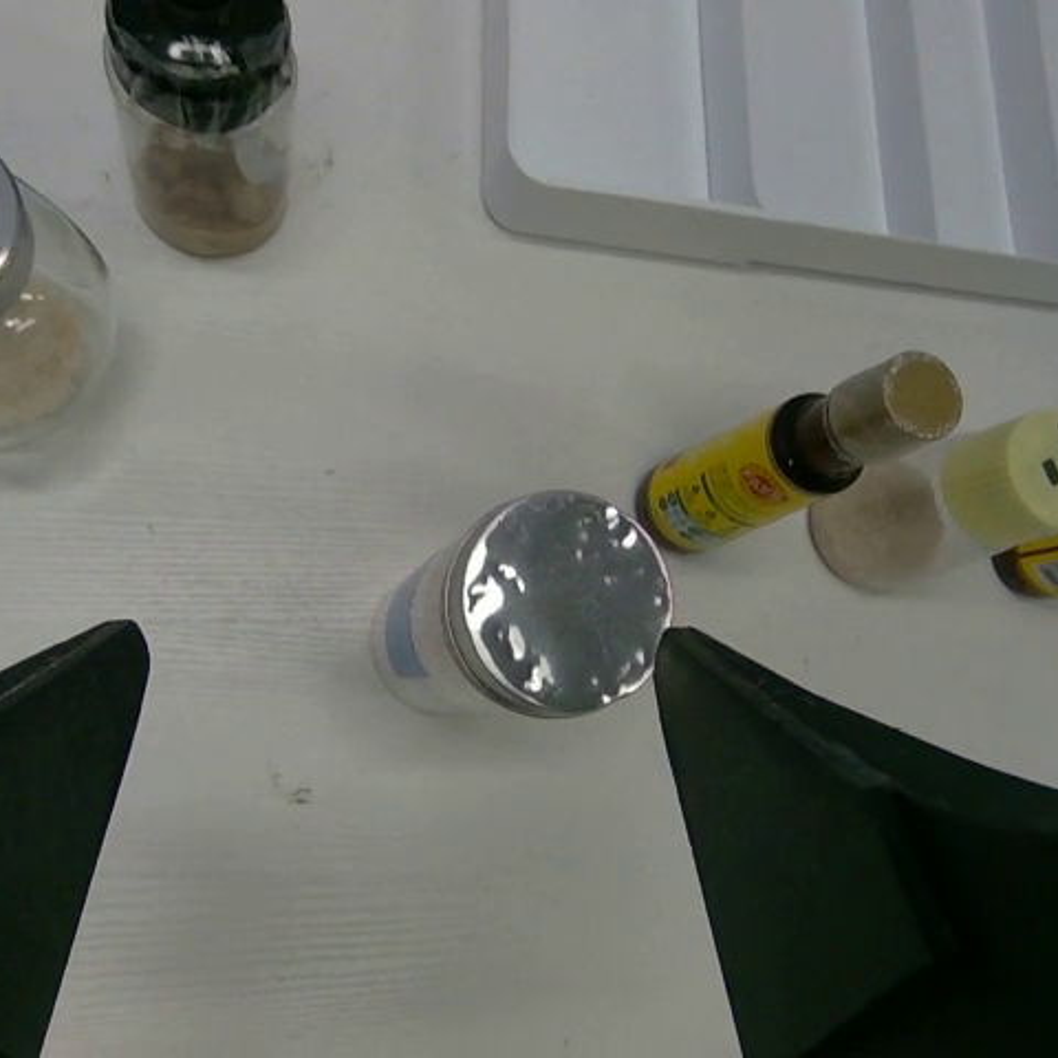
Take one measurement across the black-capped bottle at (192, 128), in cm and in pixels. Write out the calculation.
Physical size ~ 5.9 cm
Edges: (120, 128), (292, 128)
Size in pixels = 292 - 120 = 172 px
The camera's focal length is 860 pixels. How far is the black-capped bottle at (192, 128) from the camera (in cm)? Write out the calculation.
Distance from the camera = focal length * physical size / size in pixels = 860 * 5.9 / 172 = 29.5 cm
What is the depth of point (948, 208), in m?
0.452
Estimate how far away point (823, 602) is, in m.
0.396
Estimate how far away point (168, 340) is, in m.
0.353
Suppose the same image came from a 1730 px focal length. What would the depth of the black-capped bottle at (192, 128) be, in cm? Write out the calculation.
Distance from the camera = focal length * physical size / size in pixels = 1730 * 5.9 / 172 = 59.3 cm
